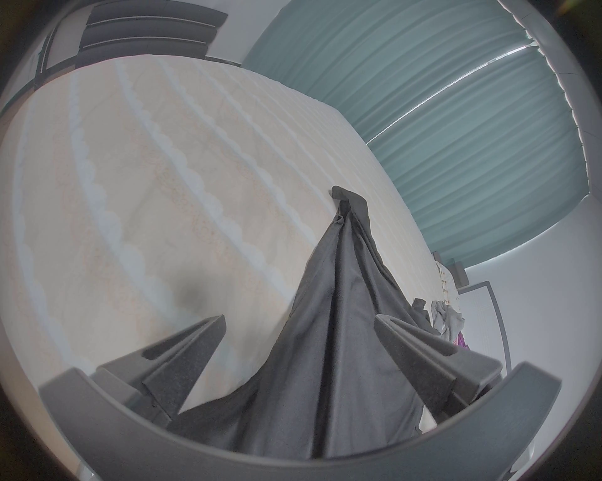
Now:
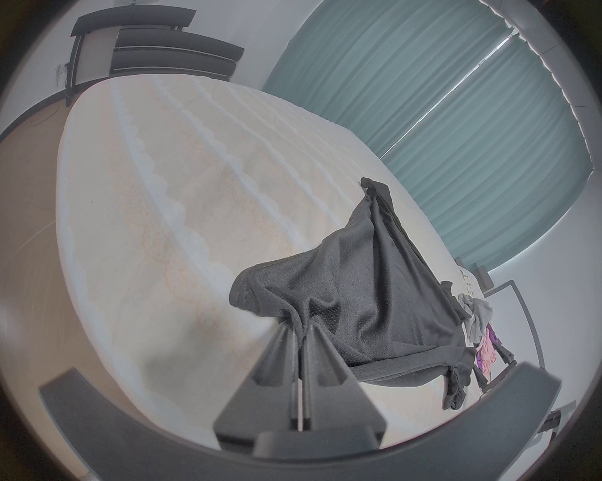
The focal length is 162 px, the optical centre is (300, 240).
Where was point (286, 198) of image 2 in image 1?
[191, 271]
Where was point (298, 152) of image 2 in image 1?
[237, 161]
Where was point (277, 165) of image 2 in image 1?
[189, 203]
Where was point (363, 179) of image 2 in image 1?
[335, 189]
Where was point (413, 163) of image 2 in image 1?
[402, 151]
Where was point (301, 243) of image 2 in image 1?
hidden
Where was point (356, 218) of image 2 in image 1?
[308, 267]
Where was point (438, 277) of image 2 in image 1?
[411, 295]
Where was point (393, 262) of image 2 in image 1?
[354, 313]
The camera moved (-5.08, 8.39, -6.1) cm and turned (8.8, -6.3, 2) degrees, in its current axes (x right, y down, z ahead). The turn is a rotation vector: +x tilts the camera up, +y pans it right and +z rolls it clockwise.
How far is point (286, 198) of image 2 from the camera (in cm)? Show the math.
Match in image 1: (191, 271)
Lens distortion: too large to triangulate
Depth by eye: about 16.6 cm
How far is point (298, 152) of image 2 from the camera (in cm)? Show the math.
Match in image 1: (237, 161)
Lens distortion: too large to triangulate
Depth by eye: about 24.5 cm
